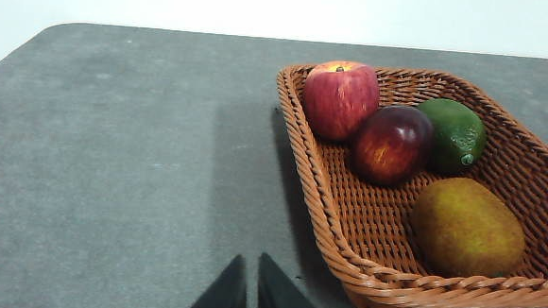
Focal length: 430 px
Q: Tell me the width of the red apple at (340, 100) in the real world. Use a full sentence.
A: To grasp the red apple at (340, 100), the gripper must open about 6.5 centimetres.
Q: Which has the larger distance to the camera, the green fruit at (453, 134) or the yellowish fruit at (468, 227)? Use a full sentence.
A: In this photo, of the green fruit at (453, 134) and the yellowish fruit at (468, 227), the more distant one is the green fruit.
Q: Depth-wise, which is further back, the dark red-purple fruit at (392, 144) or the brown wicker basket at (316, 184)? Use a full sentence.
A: From the camera's viewpoint, the farther of the dark red-purple fruit at (392, 144) and the brown wicker basket at (316, 184) is the dark red-purple fruit.
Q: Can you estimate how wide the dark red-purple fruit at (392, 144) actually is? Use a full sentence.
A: To fit around the dark red-purple fruit at (392, 144), the fingers should spread 6.8 centimetres.
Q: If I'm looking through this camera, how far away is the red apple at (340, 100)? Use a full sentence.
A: The camera is separated from the red apple at (340, 100) by 36.8 centimetres.
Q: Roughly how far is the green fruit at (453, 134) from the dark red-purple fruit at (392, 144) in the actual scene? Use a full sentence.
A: In the real scene, the green fruit at (453, 134) and the dark red-purple fruit at (392, 144) are separated by 6.1 centimetres, point to point.
